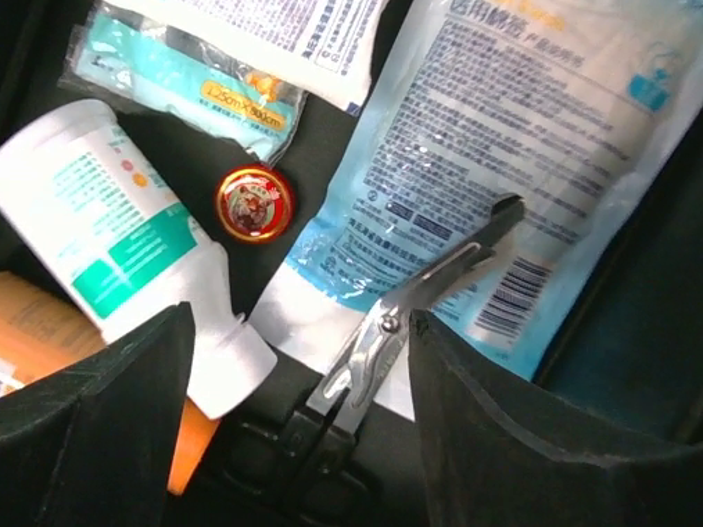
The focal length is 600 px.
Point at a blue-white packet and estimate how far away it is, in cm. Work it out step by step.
Pixel: (584, 14)
Edges: (392, 51), (630, 212)
Size in the image = sqrt((630 - 392)^2 + (212 - 51)^2) = 287 px
Physical size ≈ 8.9 cm
Depth = focal length * physical size / size in the image = 600 * 8.9 / 287 = 18.6 cm
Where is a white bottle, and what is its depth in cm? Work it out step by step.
Pixel: (86, 201)
Edges: (25, 128), (250, 391)
Size in the image = sqrt((250 - 25)^2 + (391 - 128)^2) = 346 px
Physical size ≈ 9.9 cm
Depth = focal length * physical size / size in the image = 600 * 9.9 / 346 = 17.2 cm
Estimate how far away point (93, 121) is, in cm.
17.4
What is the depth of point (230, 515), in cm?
21.5
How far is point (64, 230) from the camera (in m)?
0.168
